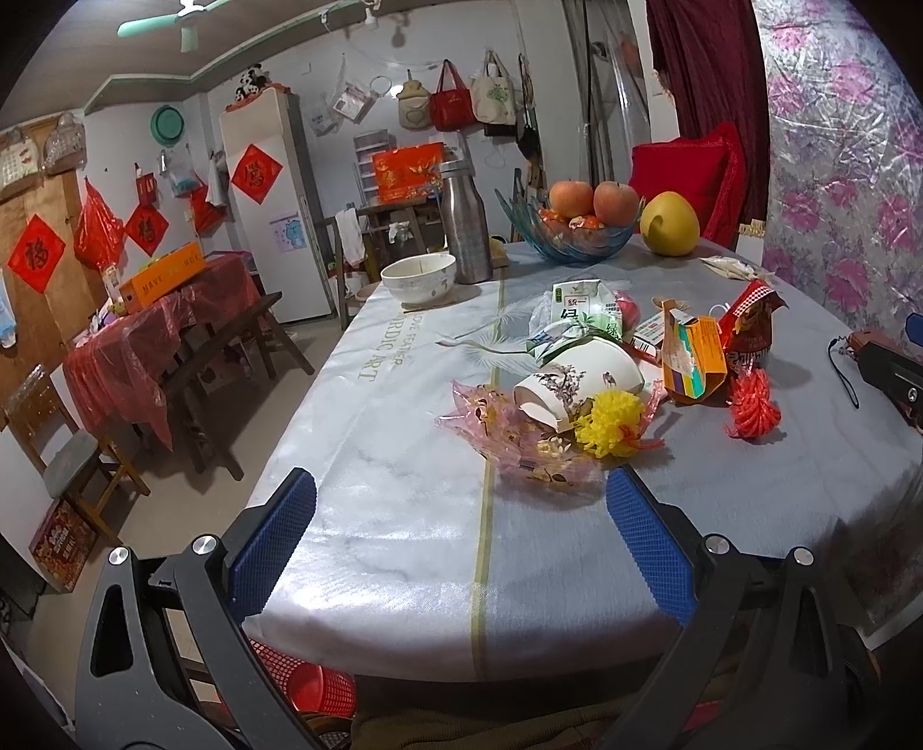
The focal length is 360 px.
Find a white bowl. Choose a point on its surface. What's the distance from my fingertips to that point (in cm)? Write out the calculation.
Where the fingertips would meet: pixel (461, 462), depth ≈ 13.1 cm
White bowl: pixel (419, 280), depth ≈ 47.0 cm
Forward = object depth - fingertip depth = 47.0 - 13.1 = 33.9 cm
Right of the fingertips ≈ -5.9 cm
Down from the fingertips ≈ -15.5 cm
Straight-line distance = √(forward² + right² + down²) = √(33.9² + (-5.9)² + (-15.5)²) = 37.7 cm
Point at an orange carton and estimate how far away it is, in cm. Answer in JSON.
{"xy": [693, 361], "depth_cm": 26.6}
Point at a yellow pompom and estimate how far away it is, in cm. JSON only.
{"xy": [606, 424], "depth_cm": 21.4}
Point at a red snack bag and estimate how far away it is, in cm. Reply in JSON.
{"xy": [750, 323], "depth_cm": 23.0}
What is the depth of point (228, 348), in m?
1.792
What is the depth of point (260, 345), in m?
1.743
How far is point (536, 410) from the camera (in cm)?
24.5
